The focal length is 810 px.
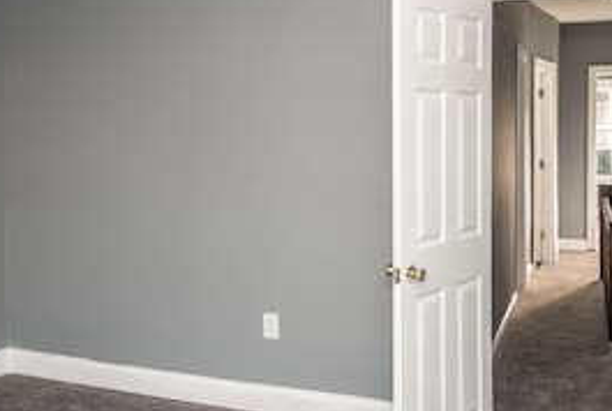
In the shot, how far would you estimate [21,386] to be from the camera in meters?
4.38

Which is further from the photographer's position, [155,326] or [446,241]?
[155,326]

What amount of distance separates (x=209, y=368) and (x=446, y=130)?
1.81 meters

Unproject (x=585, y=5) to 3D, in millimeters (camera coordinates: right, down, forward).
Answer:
(2549, -1828, 7358)

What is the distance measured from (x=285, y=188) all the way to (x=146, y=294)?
98 centimetres

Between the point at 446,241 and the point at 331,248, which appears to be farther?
the point at 331,248

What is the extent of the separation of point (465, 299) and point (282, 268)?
980mm

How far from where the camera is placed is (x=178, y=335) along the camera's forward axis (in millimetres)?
4238

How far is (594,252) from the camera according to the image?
8.90 metres

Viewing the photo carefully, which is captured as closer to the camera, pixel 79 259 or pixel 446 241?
pixel 446 241

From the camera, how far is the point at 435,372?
322 centimetres

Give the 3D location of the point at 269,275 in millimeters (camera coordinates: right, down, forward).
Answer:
(-184, 345, 4044)

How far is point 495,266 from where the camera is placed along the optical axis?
16.8 feet

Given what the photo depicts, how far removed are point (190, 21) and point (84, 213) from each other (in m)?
1.20

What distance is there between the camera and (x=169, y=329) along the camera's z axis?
426 cm

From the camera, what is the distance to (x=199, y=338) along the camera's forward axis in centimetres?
419

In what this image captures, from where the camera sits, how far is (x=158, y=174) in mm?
4233

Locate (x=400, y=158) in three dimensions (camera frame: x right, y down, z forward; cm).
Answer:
(35, -18, 298)

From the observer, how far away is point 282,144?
397 cm

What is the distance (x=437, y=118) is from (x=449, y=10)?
44cm

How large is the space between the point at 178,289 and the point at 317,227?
84 cm
